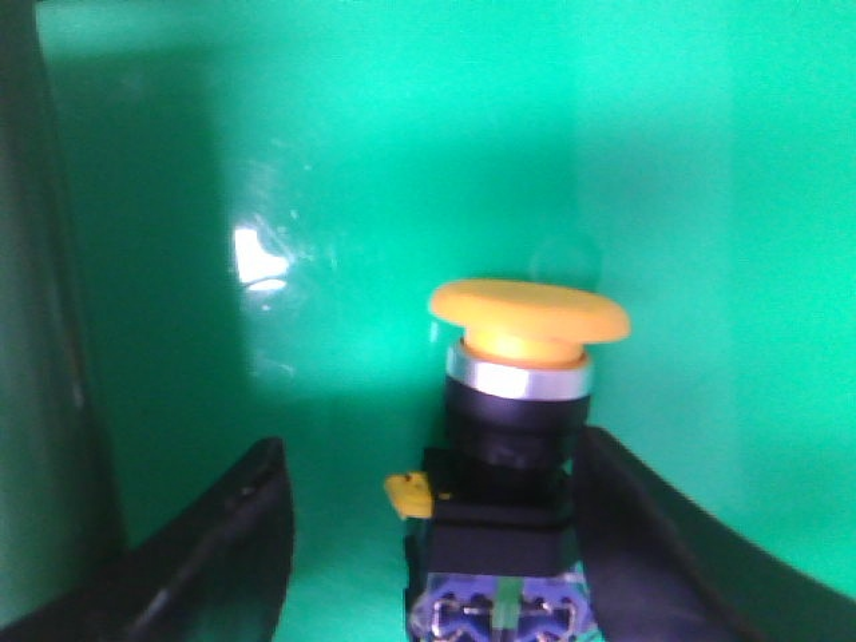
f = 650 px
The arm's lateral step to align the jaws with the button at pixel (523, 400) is 15 millimeters to the right.
